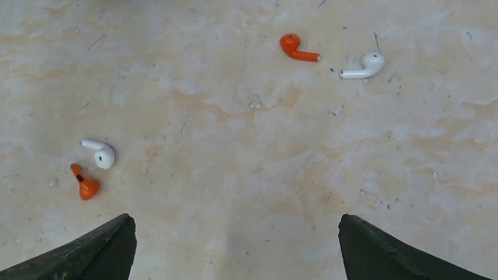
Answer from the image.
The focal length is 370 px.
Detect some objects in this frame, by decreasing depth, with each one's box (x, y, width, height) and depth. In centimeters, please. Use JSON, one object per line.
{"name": "white earbud", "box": [81, 139, 34, 30], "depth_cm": 27.4}
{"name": "orange earbud", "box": [280, 33, 40, 29], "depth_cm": 27.2}
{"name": "orange earbud", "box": [71, 164, 29, 37], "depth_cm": 27.1}
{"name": "white earbud", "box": [340, 52, 45, 27], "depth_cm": 26.2}

